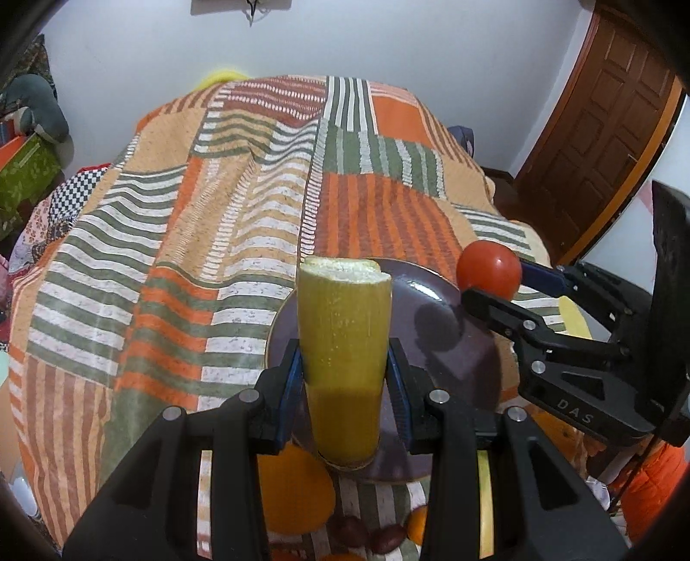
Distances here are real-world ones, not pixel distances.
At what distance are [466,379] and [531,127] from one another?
87.59 inches

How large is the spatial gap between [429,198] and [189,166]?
34.3 centimetres

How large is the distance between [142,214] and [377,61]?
1.234 meters

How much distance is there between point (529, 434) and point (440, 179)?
0.415 m

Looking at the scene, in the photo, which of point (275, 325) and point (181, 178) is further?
point (181, 178)

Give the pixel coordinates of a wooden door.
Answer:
(604, 129)

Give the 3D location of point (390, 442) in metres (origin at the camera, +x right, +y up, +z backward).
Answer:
(0.031, -0.114, -0.158)

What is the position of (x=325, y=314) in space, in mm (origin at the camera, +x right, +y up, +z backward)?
(-7, -12, -89)

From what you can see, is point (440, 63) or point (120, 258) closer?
point (120, 258)

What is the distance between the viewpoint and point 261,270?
221mm

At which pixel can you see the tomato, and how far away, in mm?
(489, 271), 138 mm

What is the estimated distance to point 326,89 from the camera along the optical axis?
44.4cm

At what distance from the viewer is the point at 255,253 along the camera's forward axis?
228 millimetres

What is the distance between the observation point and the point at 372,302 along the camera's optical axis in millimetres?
89

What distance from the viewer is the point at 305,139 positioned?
334 millimetres

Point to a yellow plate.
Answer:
(573, 314)

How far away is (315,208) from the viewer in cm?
29.2

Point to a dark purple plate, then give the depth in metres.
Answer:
[453,340], 0.219 metres

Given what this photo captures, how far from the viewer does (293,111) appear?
38.4 centimetres

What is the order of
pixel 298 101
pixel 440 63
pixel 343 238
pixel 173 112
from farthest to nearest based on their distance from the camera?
pixel 440 63 > pixel 298 101 > pixel 173 112 > pixel 343 238

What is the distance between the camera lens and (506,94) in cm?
117.4
